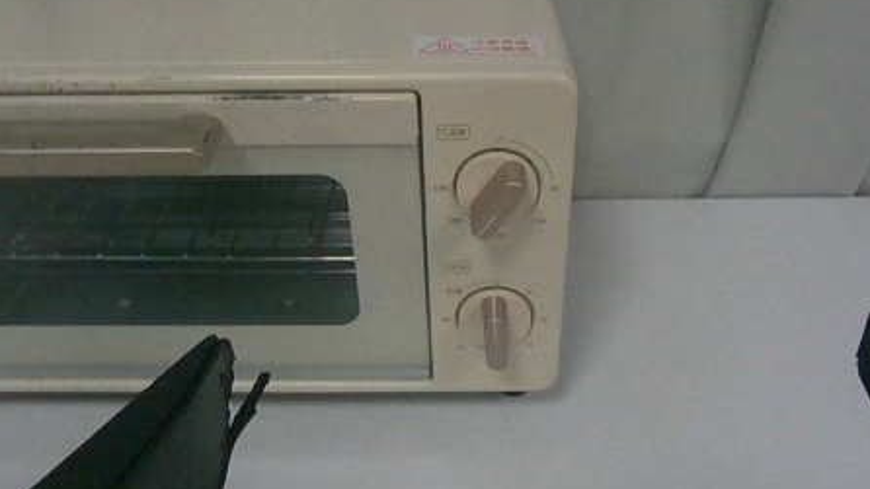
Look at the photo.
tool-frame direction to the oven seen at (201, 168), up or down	Down.
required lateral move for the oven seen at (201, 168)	Left.
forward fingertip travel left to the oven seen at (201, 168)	0.176 meters.
